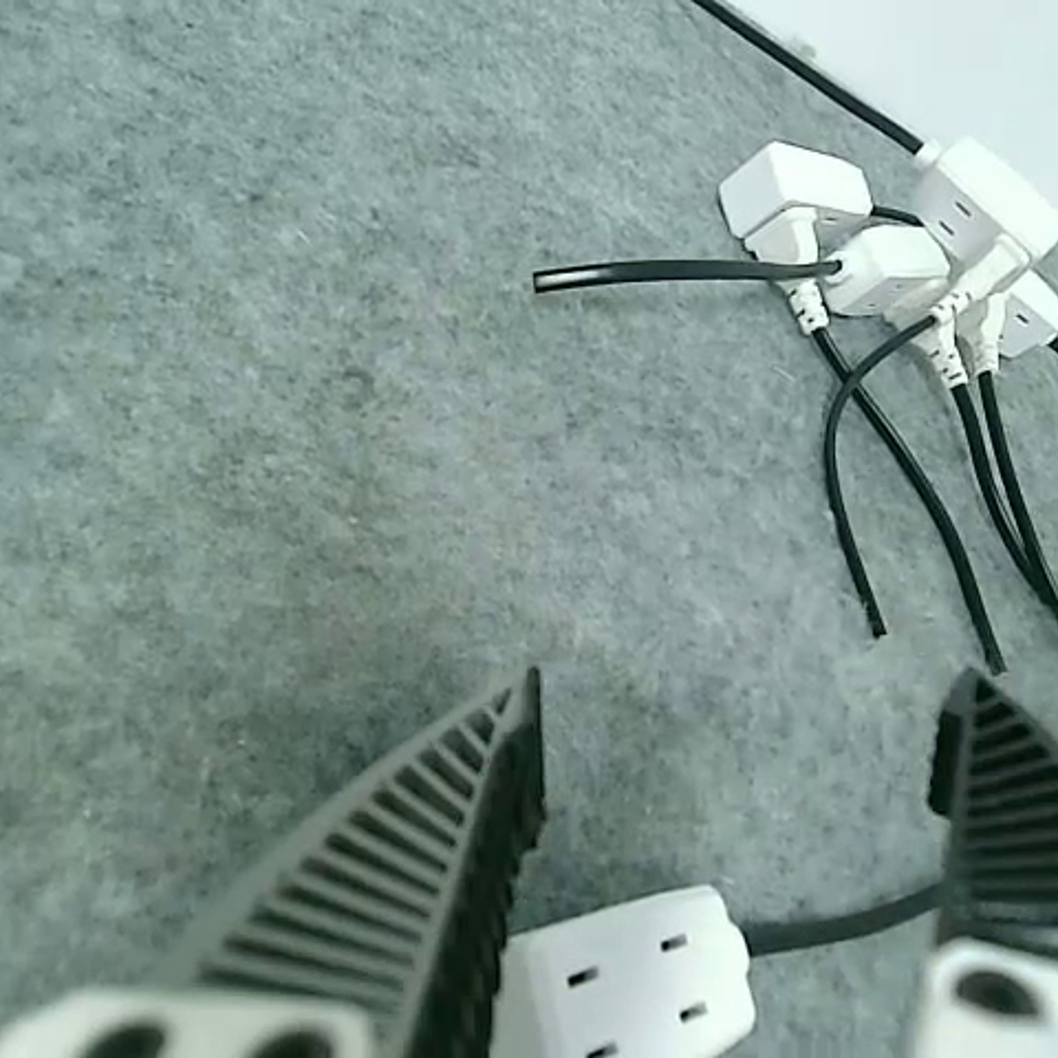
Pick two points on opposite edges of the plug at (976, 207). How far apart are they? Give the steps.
Actual size ~ 5.6 cm
Opposite edges: (918, 152), (1033, 261)
Apparent size = sqrt((1033 - 918)**2 + (261 - 152)**2) = 158 px
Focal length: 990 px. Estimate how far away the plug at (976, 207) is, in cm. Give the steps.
Depth = focal length * actual size / apparent size = 990 * 5.6 / 158 = 35.1 cm
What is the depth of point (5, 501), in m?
0.169
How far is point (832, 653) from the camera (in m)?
0.275
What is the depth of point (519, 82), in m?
0.312
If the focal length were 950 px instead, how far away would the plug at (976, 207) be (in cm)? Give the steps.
Depth = focal length * actual size / apparent size = 950 * 5.6 / 158 = 33.7 cm
